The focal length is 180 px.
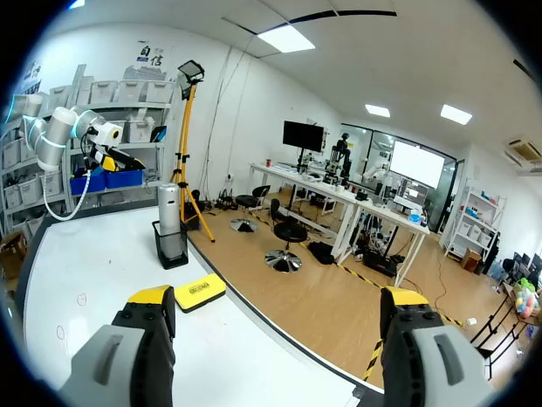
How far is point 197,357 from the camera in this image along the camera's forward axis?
0.653 feet

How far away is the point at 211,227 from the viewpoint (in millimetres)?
2178

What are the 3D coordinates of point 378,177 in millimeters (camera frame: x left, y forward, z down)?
(-1813, 2722, -453)

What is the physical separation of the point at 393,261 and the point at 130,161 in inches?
108.75

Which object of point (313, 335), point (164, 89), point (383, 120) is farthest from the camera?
point (383, 120)

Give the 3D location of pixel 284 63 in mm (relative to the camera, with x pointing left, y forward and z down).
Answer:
(-225, 2645, -2568)

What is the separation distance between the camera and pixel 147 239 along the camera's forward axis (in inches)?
18.12

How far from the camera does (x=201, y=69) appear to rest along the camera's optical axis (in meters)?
1.251

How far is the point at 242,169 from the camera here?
3162 millimetres

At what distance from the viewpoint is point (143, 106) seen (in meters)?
1.271

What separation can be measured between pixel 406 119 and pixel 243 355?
16.854 feet

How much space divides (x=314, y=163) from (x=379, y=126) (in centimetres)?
308.3

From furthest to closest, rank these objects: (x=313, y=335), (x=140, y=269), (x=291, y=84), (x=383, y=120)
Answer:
(x=383, y=120)
(x=291, y=84)
(x=313, y=335)
(x=140, y=269)

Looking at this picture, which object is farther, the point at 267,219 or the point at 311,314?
the point at 267,219

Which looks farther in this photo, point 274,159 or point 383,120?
point 383,120

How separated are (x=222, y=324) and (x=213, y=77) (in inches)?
112.96

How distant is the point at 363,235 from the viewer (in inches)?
96.10

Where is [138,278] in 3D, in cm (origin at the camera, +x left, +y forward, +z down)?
(31.0, 31.8, 16.8)

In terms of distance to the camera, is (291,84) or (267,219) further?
(291,84)

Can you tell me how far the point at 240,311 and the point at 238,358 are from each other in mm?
109

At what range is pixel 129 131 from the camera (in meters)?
1.311

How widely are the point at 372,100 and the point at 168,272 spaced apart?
14.660 ft

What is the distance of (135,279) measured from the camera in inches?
12.31
